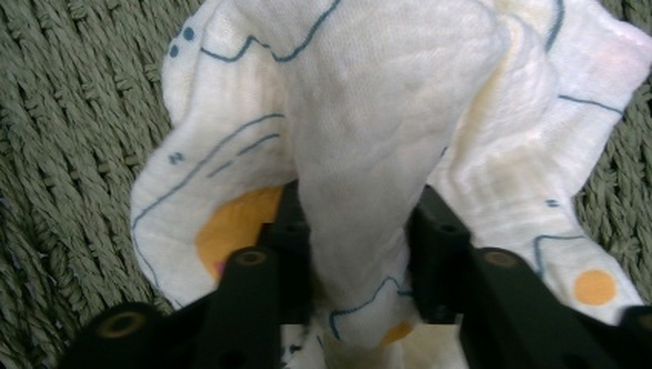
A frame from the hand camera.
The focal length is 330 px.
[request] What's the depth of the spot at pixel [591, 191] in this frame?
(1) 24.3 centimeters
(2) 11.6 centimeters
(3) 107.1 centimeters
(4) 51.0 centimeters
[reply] 2
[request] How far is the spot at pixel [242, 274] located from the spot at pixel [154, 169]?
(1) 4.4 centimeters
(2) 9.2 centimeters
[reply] 1
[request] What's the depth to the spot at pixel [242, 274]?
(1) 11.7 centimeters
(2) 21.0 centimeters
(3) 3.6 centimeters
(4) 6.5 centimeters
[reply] 4
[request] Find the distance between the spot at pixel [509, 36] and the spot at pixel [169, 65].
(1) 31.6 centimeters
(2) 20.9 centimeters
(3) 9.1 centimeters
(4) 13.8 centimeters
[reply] 3
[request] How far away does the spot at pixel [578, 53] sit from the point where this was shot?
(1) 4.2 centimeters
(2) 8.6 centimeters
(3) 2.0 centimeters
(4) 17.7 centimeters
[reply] 2
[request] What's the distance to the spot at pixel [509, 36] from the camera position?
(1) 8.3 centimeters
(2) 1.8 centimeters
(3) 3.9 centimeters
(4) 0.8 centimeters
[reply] 1
